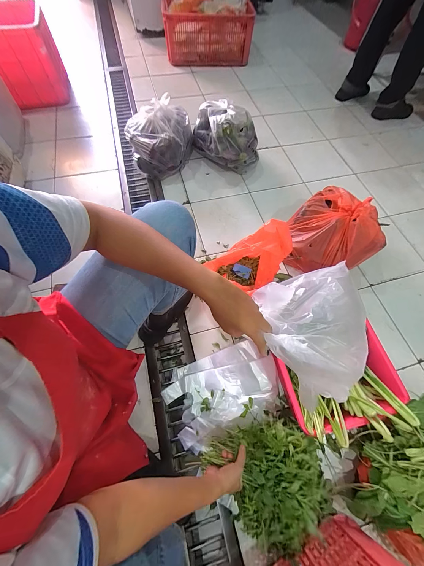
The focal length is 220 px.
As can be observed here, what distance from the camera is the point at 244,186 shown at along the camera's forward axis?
1.101m

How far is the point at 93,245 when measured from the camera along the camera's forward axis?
0.352 metres

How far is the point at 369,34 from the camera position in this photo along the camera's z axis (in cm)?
141.3

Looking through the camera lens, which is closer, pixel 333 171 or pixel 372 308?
pixel 372 308

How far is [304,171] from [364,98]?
0.898m

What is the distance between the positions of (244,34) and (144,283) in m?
2.235

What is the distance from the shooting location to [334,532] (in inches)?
21.73

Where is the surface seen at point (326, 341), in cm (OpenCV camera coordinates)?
(20.0, 10.3, 38.3)

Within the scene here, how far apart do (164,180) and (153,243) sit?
0.904m

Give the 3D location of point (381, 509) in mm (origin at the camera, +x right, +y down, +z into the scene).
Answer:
(398, 529, 513)

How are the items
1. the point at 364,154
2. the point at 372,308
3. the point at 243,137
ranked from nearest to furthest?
the point at 372,308 → the point at 243,137 → the point at 364,154

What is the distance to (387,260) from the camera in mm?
931

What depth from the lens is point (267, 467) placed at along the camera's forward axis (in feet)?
1.572

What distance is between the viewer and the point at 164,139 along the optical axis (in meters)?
0.968

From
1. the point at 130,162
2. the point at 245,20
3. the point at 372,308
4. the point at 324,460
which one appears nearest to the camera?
the point at 324,460

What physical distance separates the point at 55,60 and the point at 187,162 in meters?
1.009

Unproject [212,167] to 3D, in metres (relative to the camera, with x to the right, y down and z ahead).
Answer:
(0.001, -0.610, 1.159)

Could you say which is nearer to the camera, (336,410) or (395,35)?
(336,410)

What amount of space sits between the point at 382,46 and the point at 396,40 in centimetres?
7.5

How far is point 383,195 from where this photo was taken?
111.0 cm

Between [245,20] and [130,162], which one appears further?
[245,20]

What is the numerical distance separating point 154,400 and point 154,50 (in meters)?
2.521

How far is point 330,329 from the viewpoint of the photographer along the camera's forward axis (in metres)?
0.381
